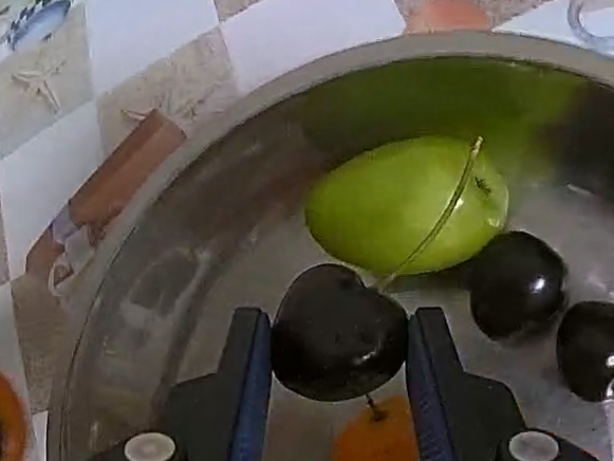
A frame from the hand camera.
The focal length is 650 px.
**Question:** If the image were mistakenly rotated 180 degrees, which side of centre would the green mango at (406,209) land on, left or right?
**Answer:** left

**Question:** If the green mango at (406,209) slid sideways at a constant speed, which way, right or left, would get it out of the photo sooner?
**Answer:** right

